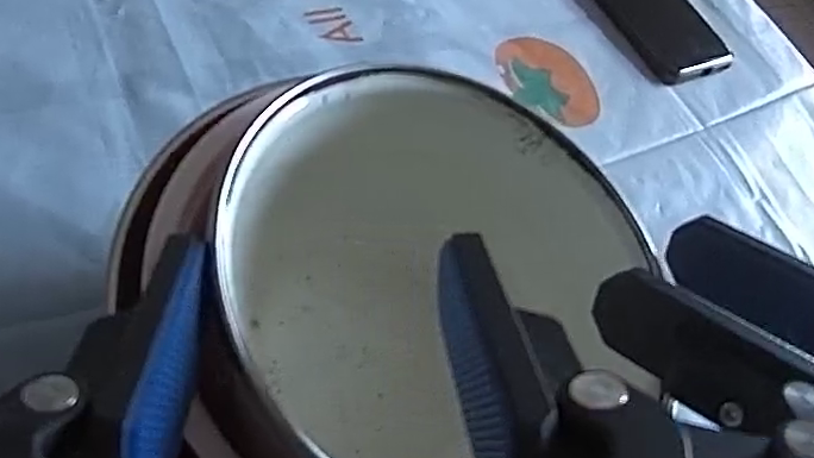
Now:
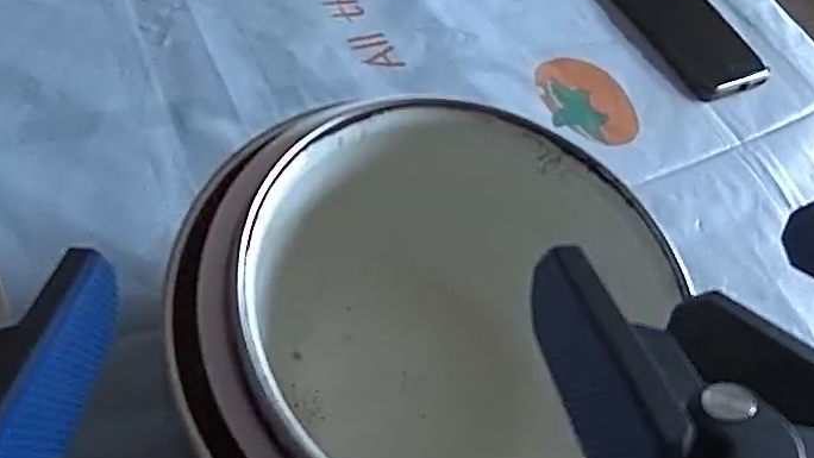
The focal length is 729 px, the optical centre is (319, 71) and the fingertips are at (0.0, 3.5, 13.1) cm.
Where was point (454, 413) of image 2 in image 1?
[411, 393]
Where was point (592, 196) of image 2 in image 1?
[564, 175]
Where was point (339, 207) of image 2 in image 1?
[313, 174]
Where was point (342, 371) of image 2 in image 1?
[300, 344]
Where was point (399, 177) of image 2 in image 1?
[374, 146]
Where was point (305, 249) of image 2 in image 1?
[276, 217]
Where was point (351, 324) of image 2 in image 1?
[311, 295]
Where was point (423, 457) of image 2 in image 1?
[379, 439]
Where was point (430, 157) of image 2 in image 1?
[406, 126]
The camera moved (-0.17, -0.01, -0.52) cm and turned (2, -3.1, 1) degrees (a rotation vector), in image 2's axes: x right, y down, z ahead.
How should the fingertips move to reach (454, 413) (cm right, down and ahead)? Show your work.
Match in image 1: (411, 393)
Lens distortion: too large to triangulate
Estimated depth ≈ 16.6 cm
Right of the camera ≈ 3.4 cm
Down from the camera ≈ 8.6 cm
Offset = (right, down, depth) - fingertips = (3.4, 8.6, 16.6) - (0.0, 3.5, 13.1) = (3.4, 5.1, 3.5) cm
Between the fingers? no
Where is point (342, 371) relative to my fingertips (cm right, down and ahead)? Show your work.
Match in image 1: (300, 344)
Lens distortion: too large to triangulate
Estimated depth ≈ 16.9 cm
Right of the camera ≈ 0.5 cm
Down from the camera ≈ 7.4 cm
Offset = (right, down, depth) - fingertips = (0.5, 7.4, 16.9) - (0.0, 3.5, 13.1) = (0.5, 3.9, 3.8) cm
Between the fingers? no
